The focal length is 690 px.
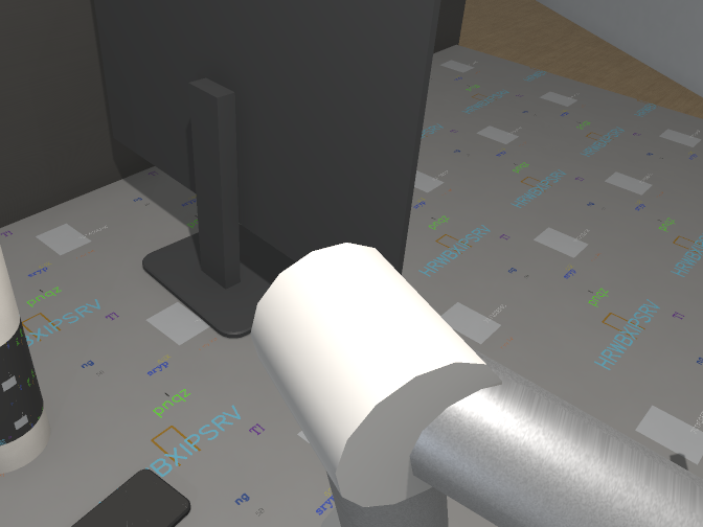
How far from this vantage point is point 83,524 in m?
0.630

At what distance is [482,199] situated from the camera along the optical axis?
3.876 ft

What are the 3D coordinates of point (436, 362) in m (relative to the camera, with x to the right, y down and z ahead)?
(0.034, 0.040, 0.283)

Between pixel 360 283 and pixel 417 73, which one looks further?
pixel 417 73

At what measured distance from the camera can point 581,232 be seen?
1117 millimetres

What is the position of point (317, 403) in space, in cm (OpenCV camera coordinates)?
(-1.5, 6.0, 29.6)

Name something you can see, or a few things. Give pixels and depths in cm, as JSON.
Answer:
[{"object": "monitor", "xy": [271, 131], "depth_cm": 75.9}]

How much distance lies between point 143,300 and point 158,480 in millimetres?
295

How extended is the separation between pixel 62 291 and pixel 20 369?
29.0 cm

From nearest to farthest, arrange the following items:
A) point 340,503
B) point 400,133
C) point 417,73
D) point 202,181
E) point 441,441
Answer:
point 441,441
point 340,503
point 417,73
point 400,133
point 202,181

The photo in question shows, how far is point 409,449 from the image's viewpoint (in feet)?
0.999

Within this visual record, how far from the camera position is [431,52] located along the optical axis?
22.57 inches

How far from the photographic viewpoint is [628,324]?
36.95 inches

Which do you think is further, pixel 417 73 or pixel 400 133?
pixel 400 133

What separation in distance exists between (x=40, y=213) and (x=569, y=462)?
962 mm

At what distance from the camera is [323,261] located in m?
0.334

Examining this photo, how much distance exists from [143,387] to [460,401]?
0.563m

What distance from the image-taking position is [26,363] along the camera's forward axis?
0.645m
